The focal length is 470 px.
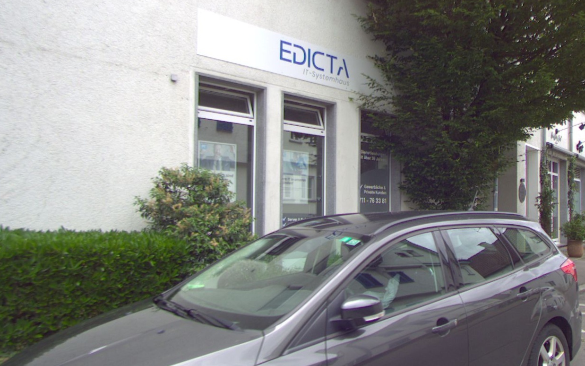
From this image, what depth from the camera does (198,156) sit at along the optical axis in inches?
252

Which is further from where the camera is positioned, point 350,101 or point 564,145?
point 564,145

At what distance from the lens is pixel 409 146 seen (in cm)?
829

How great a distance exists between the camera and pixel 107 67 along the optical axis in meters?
5.84

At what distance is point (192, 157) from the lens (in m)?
6.39

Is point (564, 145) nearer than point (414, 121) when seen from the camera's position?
No

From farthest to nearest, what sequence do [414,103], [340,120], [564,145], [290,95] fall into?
[564,145], [414,103], [340,120], [290,95]

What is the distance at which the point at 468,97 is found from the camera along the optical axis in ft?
28.6

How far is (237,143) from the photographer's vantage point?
7262mm

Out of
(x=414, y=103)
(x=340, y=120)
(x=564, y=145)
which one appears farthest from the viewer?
(x=564, y=145)

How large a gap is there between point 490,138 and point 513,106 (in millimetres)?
613

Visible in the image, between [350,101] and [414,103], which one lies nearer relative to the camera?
[350,101]

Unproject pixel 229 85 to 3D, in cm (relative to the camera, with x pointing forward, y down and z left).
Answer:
(696, -135, 90)

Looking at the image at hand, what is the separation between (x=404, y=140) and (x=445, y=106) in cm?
126

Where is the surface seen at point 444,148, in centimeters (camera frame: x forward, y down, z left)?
(787, -57, -262)

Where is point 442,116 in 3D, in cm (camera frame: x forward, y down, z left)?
(787, -110, -257)

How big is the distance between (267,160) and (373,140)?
96.0 inches

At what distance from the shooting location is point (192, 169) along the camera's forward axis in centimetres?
637

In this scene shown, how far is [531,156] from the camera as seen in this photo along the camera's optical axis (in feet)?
41.9

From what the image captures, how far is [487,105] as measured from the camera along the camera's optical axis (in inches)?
296

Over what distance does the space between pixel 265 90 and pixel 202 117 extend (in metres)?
1.04

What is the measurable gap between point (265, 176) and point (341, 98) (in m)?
2.01

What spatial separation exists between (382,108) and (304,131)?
1.67 m
